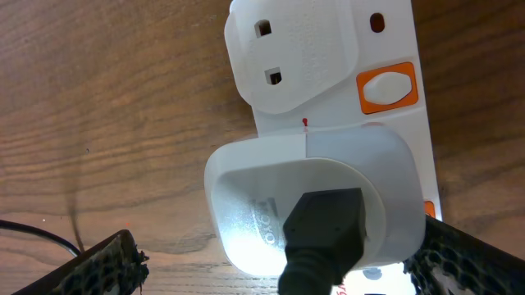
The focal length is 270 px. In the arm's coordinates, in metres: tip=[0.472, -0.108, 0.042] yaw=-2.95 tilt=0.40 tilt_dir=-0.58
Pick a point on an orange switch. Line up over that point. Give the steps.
Orange switch: pixel (386, 88)
Where the gripper would land: (259, 243)
Gap right in the image ~ 0.041 m
Gap up in the image ~ 0.055 m
Image right, in the arm's axes = (cos(yaw), sin(yaw)) = (cos(-2.95), sin(-2.95)) = (-0.982, -0.190)
Image up, in the arm's axes = (-sin(yaw), cos(yaw)) = (0.190, -0.982)
Move = gap right * image right + gap up * image up = 0.041 * (-0.982, -0.190) + 0.055 * (0.190, -0.982) = (-0.030, -0.062) m
Target = tip + move = (0.472, -0.108) + (-0.030, -0.062) = (0.442, -0.170) m
Length of the move = sqrt((-0.030)**2 + (-0.062)**2) = 0.069 m
Lined up before moving (within 0.02 m)? 0.069 >= 0.02, so no
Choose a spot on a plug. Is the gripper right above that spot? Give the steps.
Plug: pixel (329, 180)
Where the gripper would land: (259, 243)
Gap right in the image ~ 0.023 m
Gap up in the image ~ 0.028 m
Image right, in the arm's axes = (cos(yaw), sin(yaw)) = (cos(-2.95), sin(-2.95)) = (-0.982, -0.190)
Image up, in the arm's axes = (-sin(yaw), cos(yaw)) = (0.190, -0.982)
Move = gap right * image right + gap up * image up = 0.023 * (-0.982, -0.190) + 0.028 * (0.190, -0.982) = (-0.017, -0.032) m
Target = tip + move = (0.472, -0.108) + (-0.017, -0.032) = (0.455, -0.140) m
Length of the move = sqrt((-0.017)**2 + (-0.032)**2) = 0.036 m
Lined up (within 0.02 m)? 0.036 >= 0.02, so no
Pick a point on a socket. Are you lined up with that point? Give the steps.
Socket: pixel (397, 41)
Where the gripper would land: (259, 243)
Gap right in the image ~ 0.044 m
Gap up in the image ~ 0.072 m
Image right, in the arm's axes = (cos(yaw), sin(yaw)) = (cos(-2.95), sin(-2.95)) = (-0.982, -0.190)
Image up, in the arm's axes = (-sin(yaw), cos(yaw)) = (0.190, -0.982)
Move = gap right * image right + gap up * image up = 0.044 * (-0.982, -0.190) + 0.072 * (0.190, -0.982) = (-0.030, -0.079) m
Target = tip + move = (0.472, -0.108) + (-0.030, -0.079) = (0.442, -0.187) m
Length of the move = sqrt((-0.030)**2 + (-0.079)**2) = 0.085 m
Lined up (within 0.02 m)? 0.085 >= 0.02, so no
